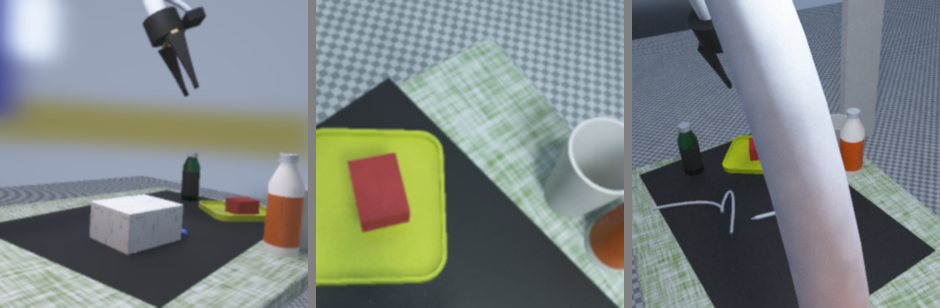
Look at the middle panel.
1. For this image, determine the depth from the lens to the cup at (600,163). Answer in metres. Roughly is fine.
0.45
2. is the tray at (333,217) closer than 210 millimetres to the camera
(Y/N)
N.
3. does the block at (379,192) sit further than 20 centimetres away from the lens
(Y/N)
Y.
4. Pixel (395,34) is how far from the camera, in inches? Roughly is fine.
61
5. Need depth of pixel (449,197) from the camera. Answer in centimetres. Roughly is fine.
46
